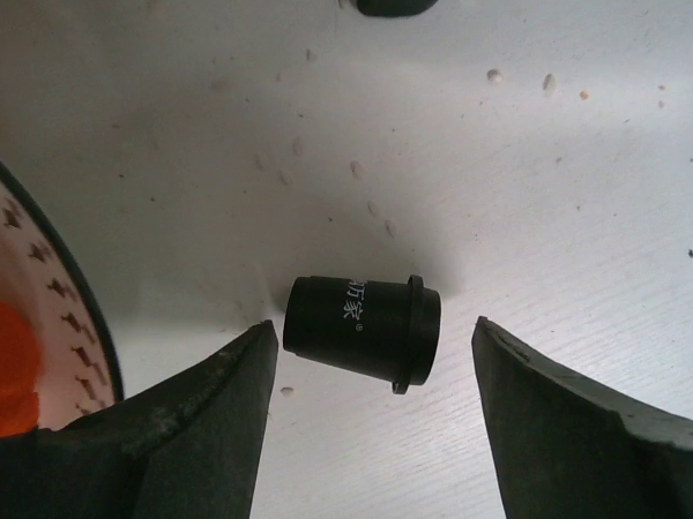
Question: Compute the depth of the white table seen at x=551, y=156 in camera coordinates. In mm, please.
Answer: 128

Question: So how far away from us is the spot at pixel x=214, y=275 in this picture, in mm?
Answer: 130

Question: what's the real distance the white table seen at x=551, y=156 to the spot at pixel x=235, y=73
In mm, please.
Answer: 89

Question: How far apart, point to point, are the spot at pixel x=191, y=469 and the spot at pixel x=608, y=192, in mm?
Answer: 132

Question: Say whether the spot at pixel x=482, y=0 is located less than 280 millimeters from the camera that shot this.
Answer: Yes

Question: Distance from the spot at pixel x=177, y=140 to the spot at pixel x=482, y=0, in mm?
Answer: 86

Question: I need to know: is the spot at pixel x=191, y=469 nearer the camera than the spot at pixel x=235, y=73 is?
Answer: Yes

Question: Which object has the greater depth, the spot at pixel x=608, y=192 or the spot at pixel x=120, y=38?
Answer: spot at pixel x=608, y=192

